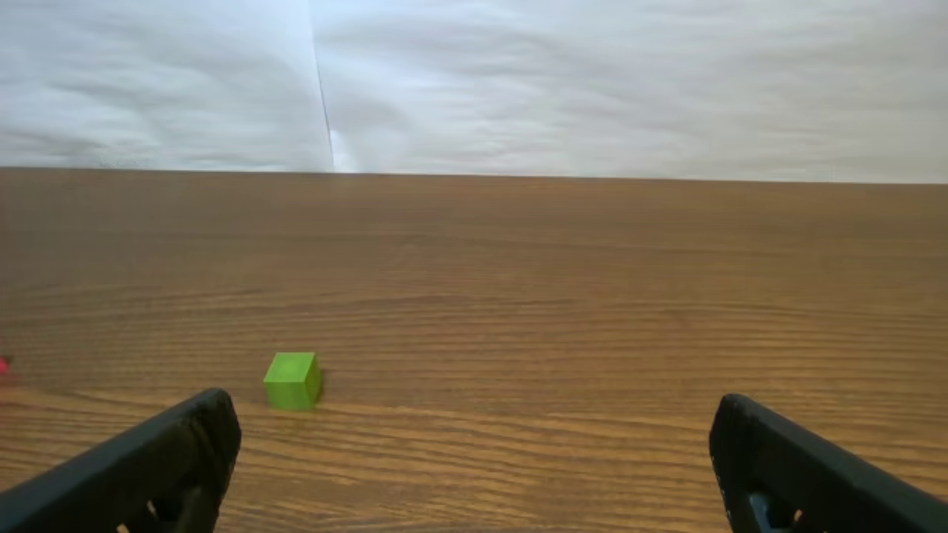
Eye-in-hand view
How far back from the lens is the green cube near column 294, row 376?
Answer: about 31.0 centimeters
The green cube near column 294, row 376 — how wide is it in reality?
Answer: about 3.5 centimeters
